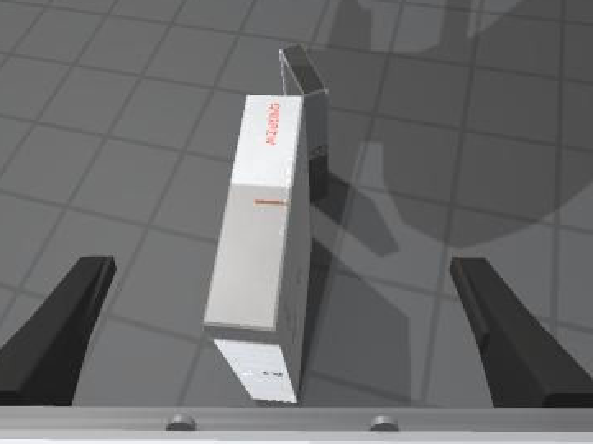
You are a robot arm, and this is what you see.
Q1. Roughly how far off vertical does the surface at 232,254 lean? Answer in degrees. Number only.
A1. 90

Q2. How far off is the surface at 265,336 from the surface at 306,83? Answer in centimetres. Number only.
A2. 11.1

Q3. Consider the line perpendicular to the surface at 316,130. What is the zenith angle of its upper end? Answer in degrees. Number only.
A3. 90

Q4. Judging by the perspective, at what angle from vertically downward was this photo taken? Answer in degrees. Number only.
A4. 29

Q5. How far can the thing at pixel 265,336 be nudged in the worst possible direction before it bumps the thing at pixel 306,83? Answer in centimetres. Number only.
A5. 2.0

